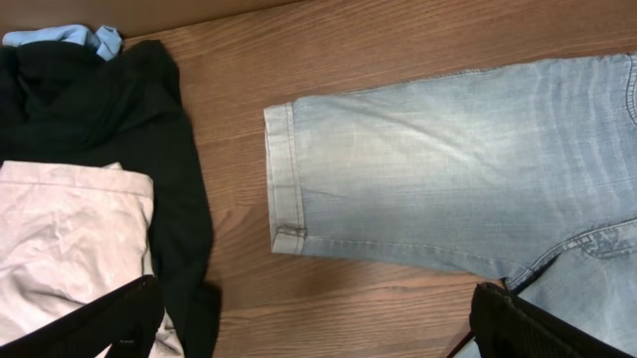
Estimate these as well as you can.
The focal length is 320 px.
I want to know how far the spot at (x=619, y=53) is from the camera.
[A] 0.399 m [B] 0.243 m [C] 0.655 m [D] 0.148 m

[A]

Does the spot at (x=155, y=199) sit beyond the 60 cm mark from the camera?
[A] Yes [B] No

[B]

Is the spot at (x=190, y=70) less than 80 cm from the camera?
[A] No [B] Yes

[B]

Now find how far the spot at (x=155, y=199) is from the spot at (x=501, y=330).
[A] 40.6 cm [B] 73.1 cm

[A]

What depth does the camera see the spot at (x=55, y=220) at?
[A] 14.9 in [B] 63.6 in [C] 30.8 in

[A]

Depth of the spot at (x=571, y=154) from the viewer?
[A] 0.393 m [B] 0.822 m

[A]

